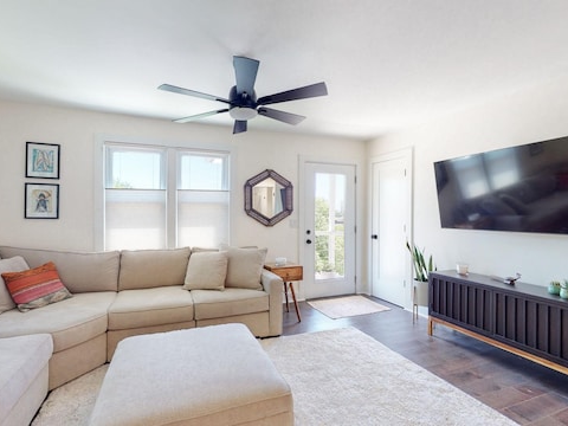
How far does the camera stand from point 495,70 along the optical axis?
260 centimetres

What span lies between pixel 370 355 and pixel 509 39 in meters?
2.68

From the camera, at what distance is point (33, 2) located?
5.07ft

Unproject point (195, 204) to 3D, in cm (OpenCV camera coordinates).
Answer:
(-119, -12, 386)

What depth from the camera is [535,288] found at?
281 centimetres

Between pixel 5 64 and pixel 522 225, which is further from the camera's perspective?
pixel 522 225

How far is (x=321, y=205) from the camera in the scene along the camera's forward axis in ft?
15.3

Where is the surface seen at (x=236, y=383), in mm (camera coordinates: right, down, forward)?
(-252, 874, 1497)

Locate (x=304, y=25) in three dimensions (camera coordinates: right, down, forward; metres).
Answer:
(0.12, -1.17, 1.87)

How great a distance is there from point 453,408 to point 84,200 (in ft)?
13.0

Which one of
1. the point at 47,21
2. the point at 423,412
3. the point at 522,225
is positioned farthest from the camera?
the point at 522,225

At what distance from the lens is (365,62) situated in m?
2.38

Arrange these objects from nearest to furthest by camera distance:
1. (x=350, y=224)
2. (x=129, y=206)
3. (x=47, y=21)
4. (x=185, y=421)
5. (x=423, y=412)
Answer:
(x=185, y=421), (x=47, y=21), (x=423, y=412), (x=129, y=206), (x=350, y=224)

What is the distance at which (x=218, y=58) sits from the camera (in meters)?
2.22

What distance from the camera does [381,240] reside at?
15.4 feet

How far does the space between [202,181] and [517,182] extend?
3355mm

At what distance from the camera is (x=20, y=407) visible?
1581mm

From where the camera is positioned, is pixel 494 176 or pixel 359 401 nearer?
pixel 359 401

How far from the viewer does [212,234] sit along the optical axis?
13.0 feet

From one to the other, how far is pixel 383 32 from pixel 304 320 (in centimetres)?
304

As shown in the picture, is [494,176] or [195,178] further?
[195,178]

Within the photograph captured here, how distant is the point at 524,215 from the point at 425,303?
1.38 meters

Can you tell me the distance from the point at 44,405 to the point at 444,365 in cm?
316
